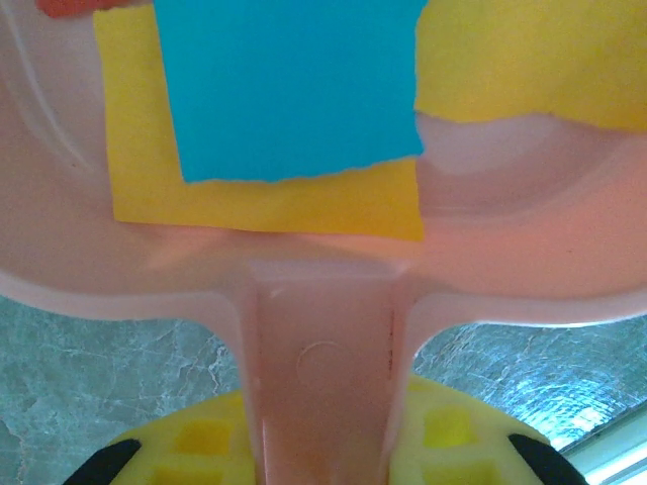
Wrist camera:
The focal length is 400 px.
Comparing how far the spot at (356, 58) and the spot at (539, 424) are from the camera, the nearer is the spot at (356, 58).
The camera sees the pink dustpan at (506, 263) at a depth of 2.7 inches.
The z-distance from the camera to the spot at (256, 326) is 2.5 inches.
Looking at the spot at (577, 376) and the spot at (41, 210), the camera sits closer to the spot at (41, 210).
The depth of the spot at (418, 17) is 2.7 inches.
